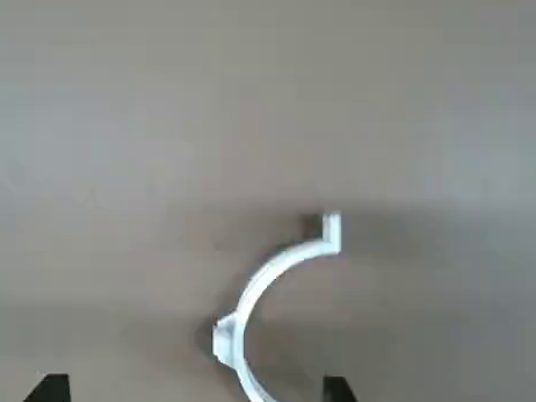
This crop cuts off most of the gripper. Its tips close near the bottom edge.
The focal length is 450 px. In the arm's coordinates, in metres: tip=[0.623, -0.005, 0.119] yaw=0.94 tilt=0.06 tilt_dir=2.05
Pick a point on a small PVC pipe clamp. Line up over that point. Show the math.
Small PVC pipe clamp: pixel (229, 330)
Where the gripper would land: (207, 308)
Offset right in the image ≈ 0.013 m
Offset up in the image ≈ -0.011 m
Image right, in the arm's axes = (cos(yaw), sin(yaw)) = (cos(0.94), sin(0.94)) = (0.590, 0.808)
Image up, in the arm's axes = (-sin(yaw), cos(yaw)) = (-0.808, 0.590)
Move = offset right × image right + offset up × image up = 0.013 × (0.590, 0.808) + (-0.011) × (-0.808, 0.590) = (0.017, 0.004) m
New position = tip + move = (0.623, -0.005) + (0.017, 0.004) = (0.640, -0.001) m
Distance to move = √(0.017² + 0.004²) = 0.017 m
Lined up already (within 0.02 m)? 0.017 < 0.02, so yes
